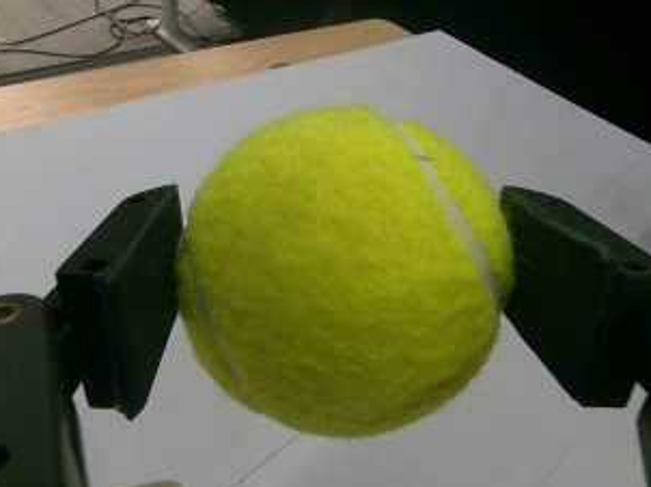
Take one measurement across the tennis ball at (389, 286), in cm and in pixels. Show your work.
Real span ≈ 6.3 cm
Edge pixels: (189, 223), (499, 321)
Span in the image = √((499 - 189)² + (321 - 223)²) = 325 px
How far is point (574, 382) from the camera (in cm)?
8.5
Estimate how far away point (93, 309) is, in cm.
7.4
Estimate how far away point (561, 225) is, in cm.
8.8
